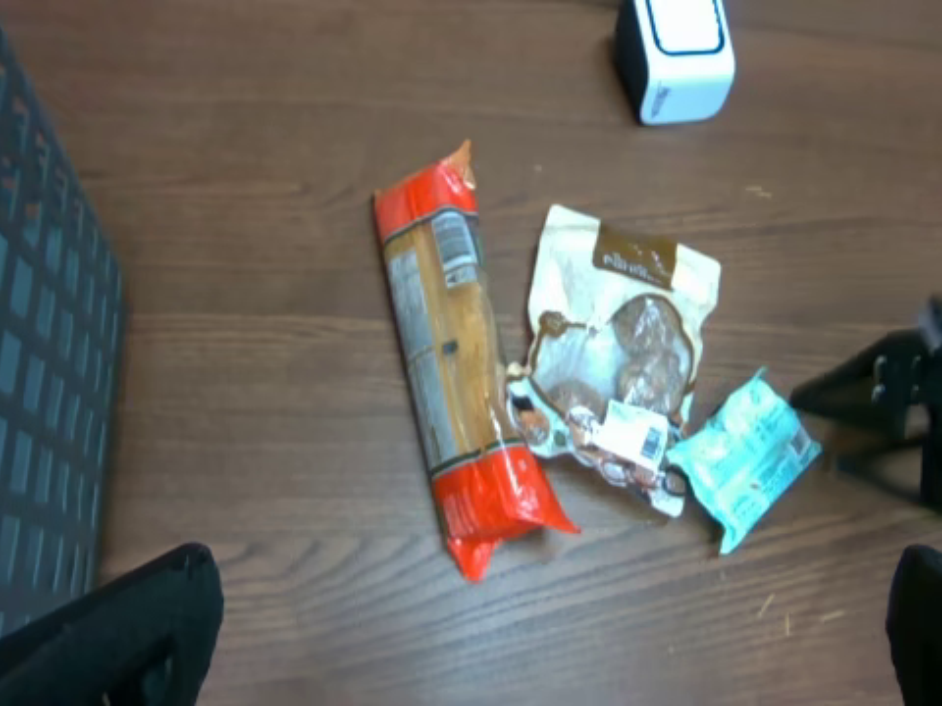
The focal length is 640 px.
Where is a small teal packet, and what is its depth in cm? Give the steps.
Location: (744, 457)
Opposite edges: (707, 423), (775, 499)
Size in pixels = sqrt((775 - 707)^2 + (499 - 423)^2) = 102 px
Actual size: about 7.3 cm
Depth = focal length * actual size / size in pixels = 640 * 7.3 / 102 = 45.8 cm
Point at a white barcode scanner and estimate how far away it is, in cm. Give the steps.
Location: (674, 48)
Opposite edges: (617, 62), (734, 62)
Size in pixels = 734 - 617 = 117 px
Actual size: about 11.0 cm
Depth = focal length * actual size / size in pixels = 640 * 11.0 / 117 = 60.2 cm
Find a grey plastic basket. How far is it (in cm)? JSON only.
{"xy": [16, 267], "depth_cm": 26.7}
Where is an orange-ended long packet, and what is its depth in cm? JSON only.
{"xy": [491, 487], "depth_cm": 38.9}
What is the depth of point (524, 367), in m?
0.472
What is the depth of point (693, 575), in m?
0.443
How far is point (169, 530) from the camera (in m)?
0.392
